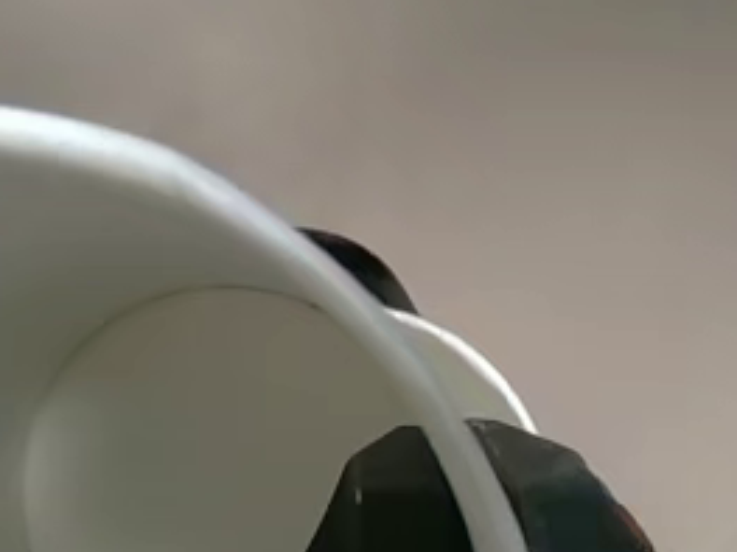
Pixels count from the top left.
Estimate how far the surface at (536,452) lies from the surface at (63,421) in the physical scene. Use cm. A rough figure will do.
7
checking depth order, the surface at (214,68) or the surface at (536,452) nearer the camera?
surface at (536,452)
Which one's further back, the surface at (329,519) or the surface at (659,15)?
surface at (659,15)
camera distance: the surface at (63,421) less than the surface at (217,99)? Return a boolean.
true
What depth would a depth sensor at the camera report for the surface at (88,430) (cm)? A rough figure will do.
12
